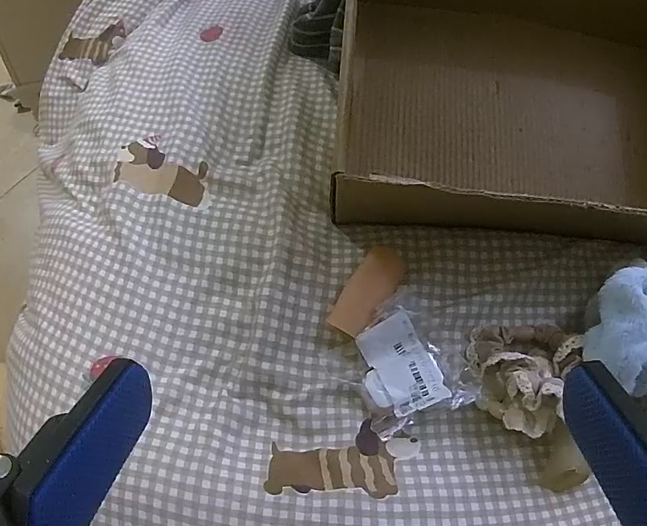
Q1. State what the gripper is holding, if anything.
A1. Nothing; its jaws are open.

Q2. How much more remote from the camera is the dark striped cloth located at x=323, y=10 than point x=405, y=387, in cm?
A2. about 11.4 cm

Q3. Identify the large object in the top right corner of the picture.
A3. It is an open, empty brown cardboard box.

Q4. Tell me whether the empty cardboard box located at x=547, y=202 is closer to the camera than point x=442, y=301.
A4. yes

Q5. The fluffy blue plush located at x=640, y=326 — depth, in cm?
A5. about 19.5 cm

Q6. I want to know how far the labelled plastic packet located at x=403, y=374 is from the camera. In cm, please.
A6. about 24.3 cm

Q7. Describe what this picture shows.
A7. Two blue-padded gripper fingers reach over a checked fabric printed with cartoon dogs, on which lie an open cardboard box, a tan cylindrical object, a labelled clear plastic packet, a ruffled lace-trimmed fabric item and a fluffy light blue object.

